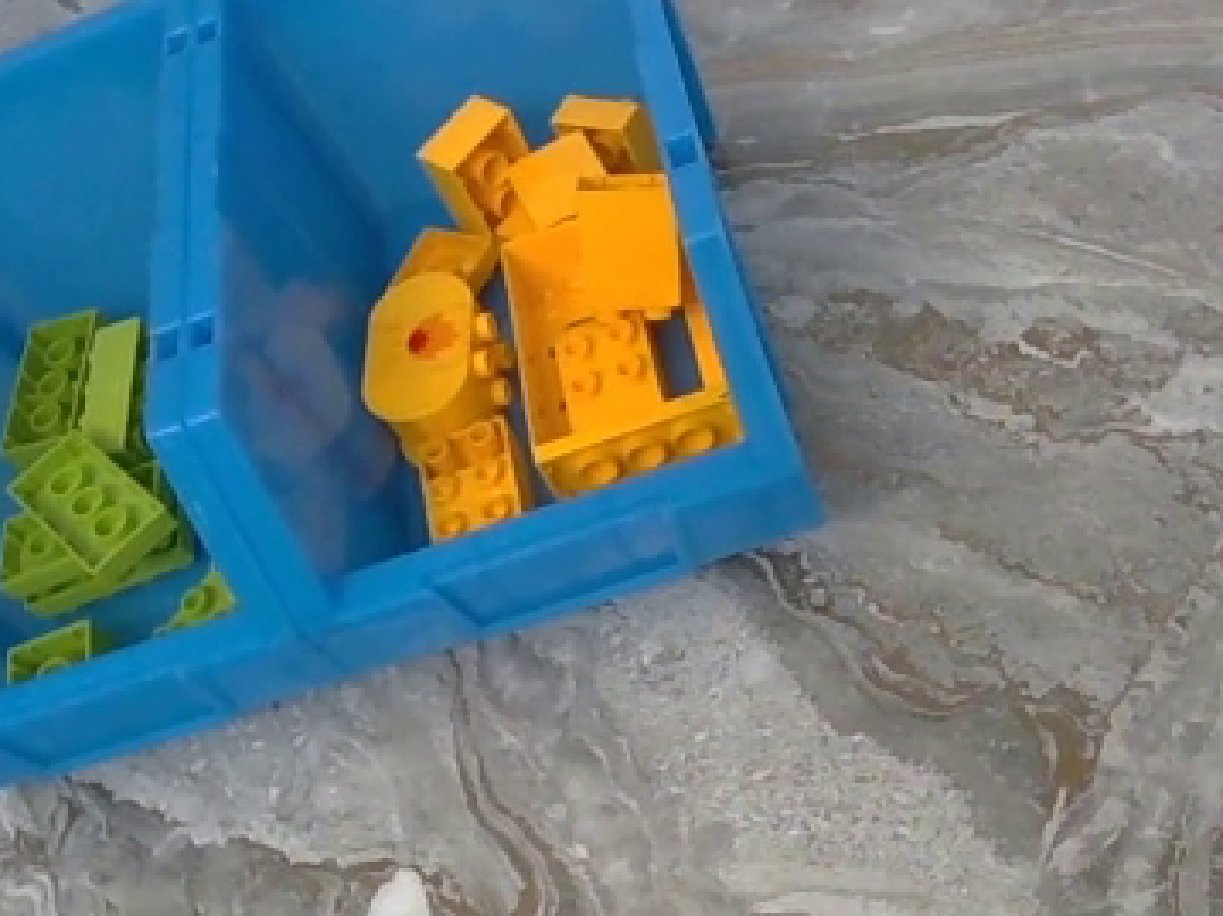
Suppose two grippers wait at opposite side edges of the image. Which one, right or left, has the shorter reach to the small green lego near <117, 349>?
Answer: left
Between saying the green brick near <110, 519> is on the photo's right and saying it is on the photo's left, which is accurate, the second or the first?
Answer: the second
